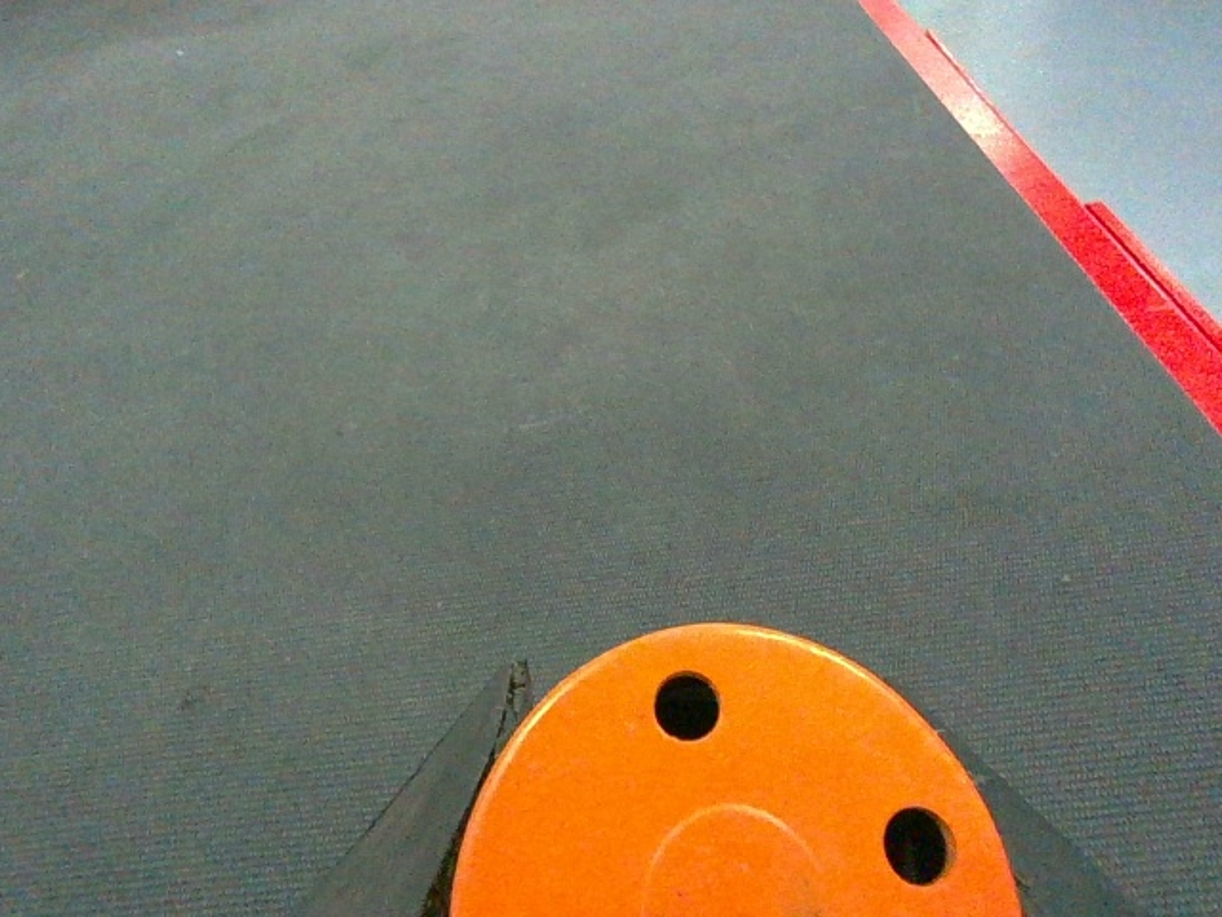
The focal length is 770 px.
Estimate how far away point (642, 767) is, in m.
0.066
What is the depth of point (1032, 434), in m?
0.286
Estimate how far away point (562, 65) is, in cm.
55.3
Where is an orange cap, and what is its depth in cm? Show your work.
Position in the image: (718, 768)
Edges: (491, 770), (965, 770)
Size in the image = 965 - 491 = 474 px
Actual size: about 4.1 cm
Distance from the camera = focal length * actual size / size in the image = 770 * 4.1 / 474 = 6.7 cm
